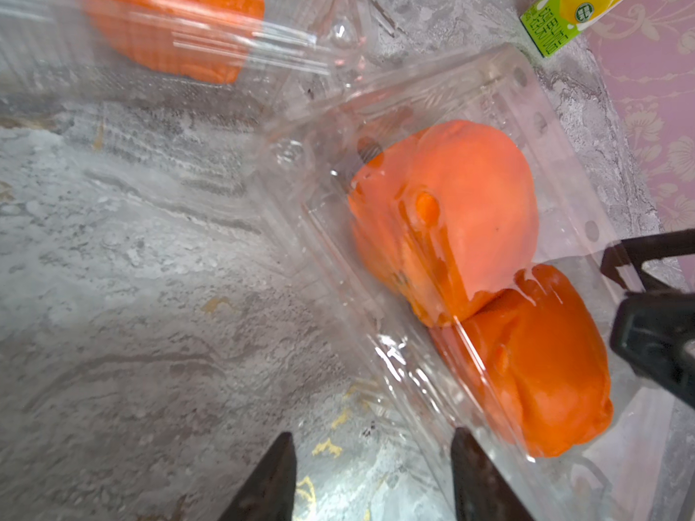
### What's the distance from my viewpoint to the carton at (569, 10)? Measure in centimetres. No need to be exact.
26 centimetres

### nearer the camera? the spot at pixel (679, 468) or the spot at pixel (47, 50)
the spot at pixel (47, 50)

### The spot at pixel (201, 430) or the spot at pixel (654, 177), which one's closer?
the spot at pixel (201, 430)

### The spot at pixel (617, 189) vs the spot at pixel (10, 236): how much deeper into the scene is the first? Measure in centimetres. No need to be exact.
20 centimetres

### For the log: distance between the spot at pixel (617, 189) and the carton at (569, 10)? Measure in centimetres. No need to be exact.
16 centimetres

